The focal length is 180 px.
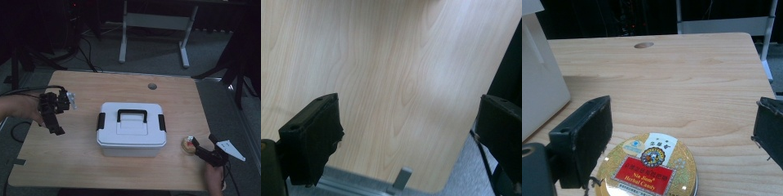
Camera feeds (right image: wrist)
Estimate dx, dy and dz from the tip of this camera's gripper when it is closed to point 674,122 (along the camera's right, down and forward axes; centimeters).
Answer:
(0.8, 2.1, 8.1)

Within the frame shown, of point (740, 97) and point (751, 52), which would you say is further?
point (751, 52)

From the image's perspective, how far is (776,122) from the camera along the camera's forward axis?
0.236ft

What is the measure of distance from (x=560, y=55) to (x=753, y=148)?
1.552 ft

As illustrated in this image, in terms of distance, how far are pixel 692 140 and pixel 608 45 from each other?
0.38 metres

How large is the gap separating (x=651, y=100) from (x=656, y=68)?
0.10 m

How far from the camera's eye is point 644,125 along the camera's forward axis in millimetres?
196

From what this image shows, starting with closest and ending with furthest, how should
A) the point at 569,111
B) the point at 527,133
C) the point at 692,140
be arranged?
the point at 692,140, the point at 527,133, the point at 569,111

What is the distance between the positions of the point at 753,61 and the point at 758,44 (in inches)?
68.40

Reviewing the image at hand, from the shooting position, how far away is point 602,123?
87mm

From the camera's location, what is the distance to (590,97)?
264 mm

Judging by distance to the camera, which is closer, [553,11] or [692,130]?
[692,130]

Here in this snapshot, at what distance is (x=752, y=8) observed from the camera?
1544mm

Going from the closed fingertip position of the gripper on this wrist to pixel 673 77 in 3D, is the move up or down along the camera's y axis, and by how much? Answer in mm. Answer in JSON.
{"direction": "up", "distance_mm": 39}

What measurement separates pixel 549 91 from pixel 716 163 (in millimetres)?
202

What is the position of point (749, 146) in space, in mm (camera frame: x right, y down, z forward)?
(86, 43, 152)

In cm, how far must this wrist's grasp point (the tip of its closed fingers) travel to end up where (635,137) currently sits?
5.6

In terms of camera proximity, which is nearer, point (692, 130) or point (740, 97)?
point (692, 130)

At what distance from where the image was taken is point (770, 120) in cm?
7.6

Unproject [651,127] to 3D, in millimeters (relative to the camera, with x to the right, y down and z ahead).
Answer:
(-1, 31, 193)

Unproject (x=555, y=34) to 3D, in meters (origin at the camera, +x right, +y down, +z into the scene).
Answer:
(-0.999, -0.657, 1.904)

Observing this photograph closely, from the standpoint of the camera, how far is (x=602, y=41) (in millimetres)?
524

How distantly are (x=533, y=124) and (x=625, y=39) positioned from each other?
1.183 feet

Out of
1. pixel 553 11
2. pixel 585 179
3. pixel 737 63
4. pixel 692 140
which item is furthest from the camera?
pixel 553 11

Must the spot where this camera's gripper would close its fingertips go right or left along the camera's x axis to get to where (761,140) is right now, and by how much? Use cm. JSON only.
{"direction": "right", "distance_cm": 3.6}

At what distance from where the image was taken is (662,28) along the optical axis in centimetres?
197.9

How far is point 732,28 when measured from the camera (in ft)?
4.55
